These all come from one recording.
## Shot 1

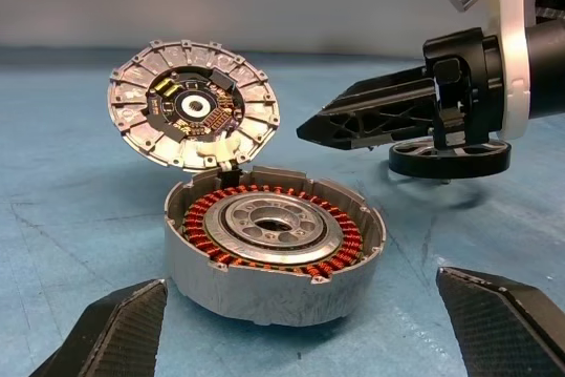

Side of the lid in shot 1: left.
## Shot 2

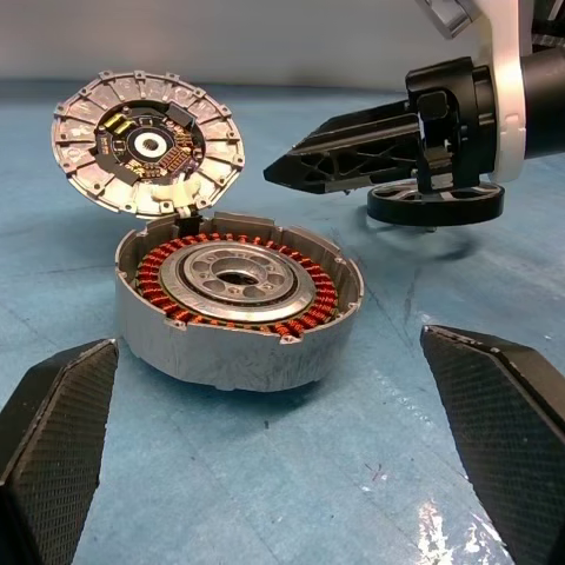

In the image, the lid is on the left.
